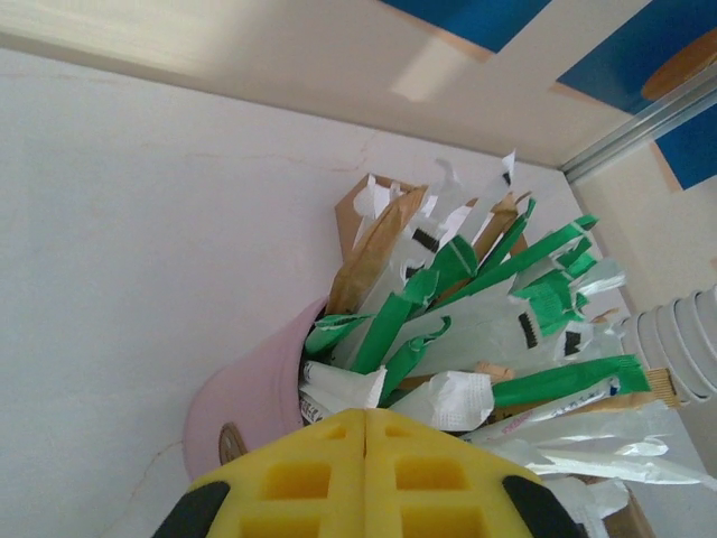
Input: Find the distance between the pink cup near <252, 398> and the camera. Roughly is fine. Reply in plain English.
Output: From the lens, the pink cup near <252, 398> is about 19cm away.
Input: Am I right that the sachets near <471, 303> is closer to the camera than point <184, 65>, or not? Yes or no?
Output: Yes
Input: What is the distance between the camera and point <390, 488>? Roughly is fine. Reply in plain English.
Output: The distance between the lens and point <390, 488> is 6cm.
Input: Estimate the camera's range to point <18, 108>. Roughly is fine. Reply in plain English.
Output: The distance between the camera and point <18, 108> comes out to 30cm.
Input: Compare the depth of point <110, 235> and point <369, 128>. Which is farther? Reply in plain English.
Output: Comparing how far point <110, 235> and point <369, 128> are from the camera, the farther is point <369, 128>.
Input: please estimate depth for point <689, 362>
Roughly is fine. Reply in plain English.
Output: Along the camera's viewing axis, point <689, 362> is 35cm out.
